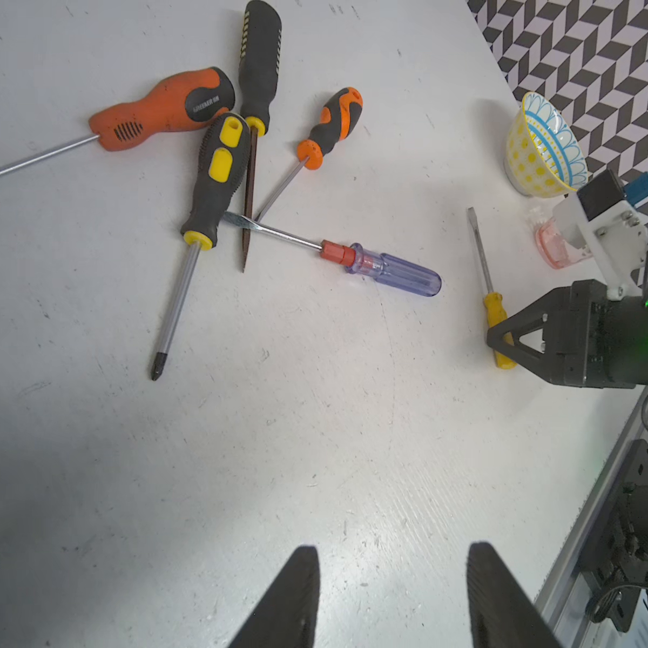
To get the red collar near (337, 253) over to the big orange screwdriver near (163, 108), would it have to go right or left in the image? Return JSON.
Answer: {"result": "left"}
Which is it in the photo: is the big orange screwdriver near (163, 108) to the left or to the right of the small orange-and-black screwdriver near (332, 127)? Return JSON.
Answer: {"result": "left"}
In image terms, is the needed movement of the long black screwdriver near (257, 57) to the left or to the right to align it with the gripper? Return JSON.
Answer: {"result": "right"}
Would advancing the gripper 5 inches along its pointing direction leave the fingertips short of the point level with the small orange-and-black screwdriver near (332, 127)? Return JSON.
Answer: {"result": true}
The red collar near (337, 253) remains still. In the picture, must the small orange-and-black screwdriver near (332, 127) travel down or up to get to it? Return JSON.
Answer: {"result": "down"}
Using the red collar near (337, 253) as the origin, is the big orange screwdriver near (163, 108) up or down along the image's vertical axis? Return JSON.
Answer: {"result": "up"}
